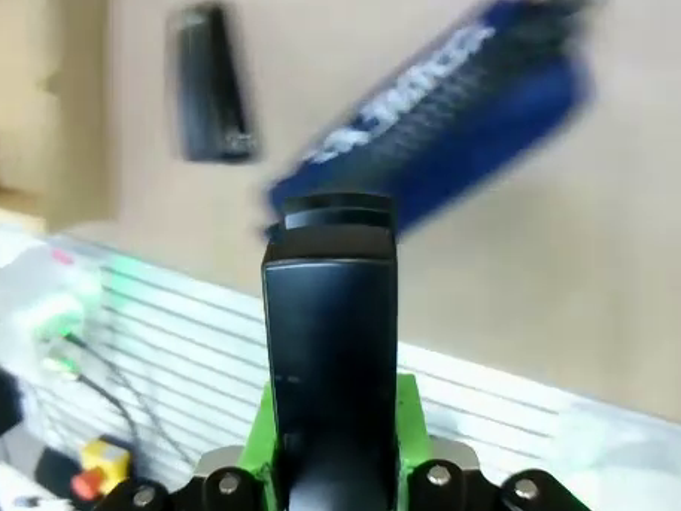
**Question:** Next, the distance between point (x=583, y=32) and the pouch near (x=443, y=106). In cm, please. A rough figure will do. Leave out the unit.
**Answer:** 13

**Question:** Which of point (x=674, y=316) or the pouch near (x=443, y=106) is the shorter distance from the camera?
**Answer:** pouch near (x=443, y=106)

**Question:** Along the viewing direction, how far away is point (x=84, y=164) in cm? A rough figure will do. Leave out the unit.
**Answer:** 40

**Question:** Need to know how much deeper point (x=315, y=2) is than point (x=483, y=133). In cm, please. A rough figure will do. Leave out the unit.
**Answer:** 8

**Question:** Say the depth of point (x=583, y=32). In cm, please. A rough figure will do. Leave out the unit.
**Answer:** 29

**Question:** please estimate depth for point (x=479, y=327)
In cm, please. A rough figure will do. Leave out the unit.
**Answer:** 37

**Question:** What distance is there between point (x=84, y=164) and point (x=315, y=2) in cm? A rough figure will do. Leave out the unit.
**Answer:** 22

